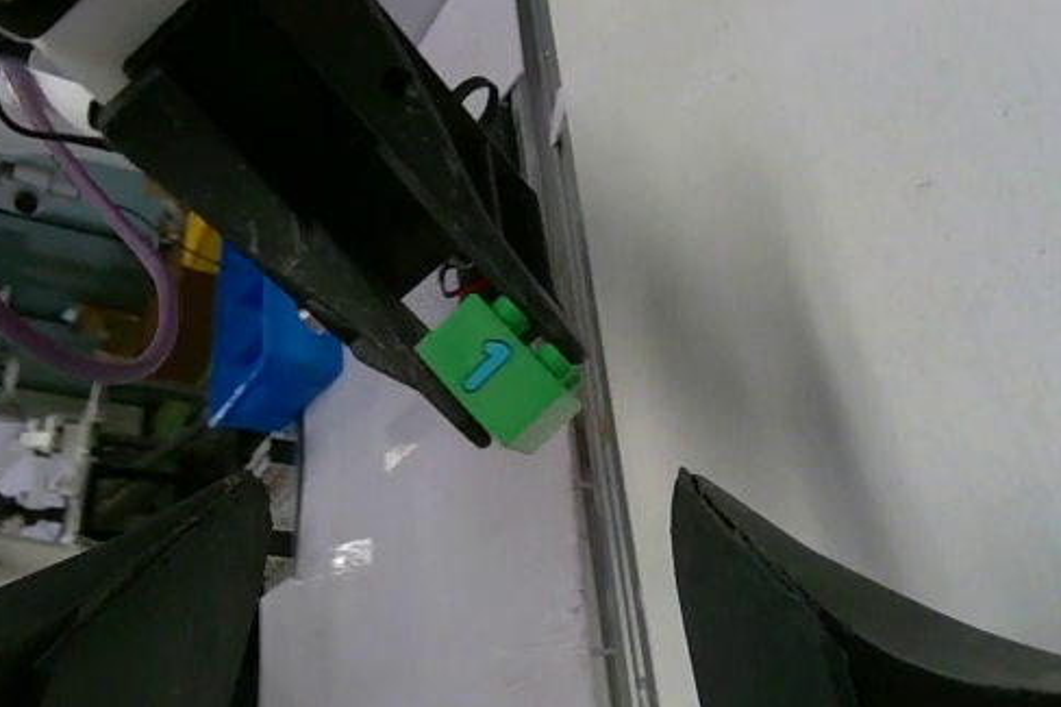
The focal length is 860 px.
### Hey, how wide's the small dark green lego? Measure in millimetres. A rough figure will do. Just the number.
20

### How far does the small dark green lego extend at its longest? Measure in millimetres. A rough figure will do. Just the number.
36

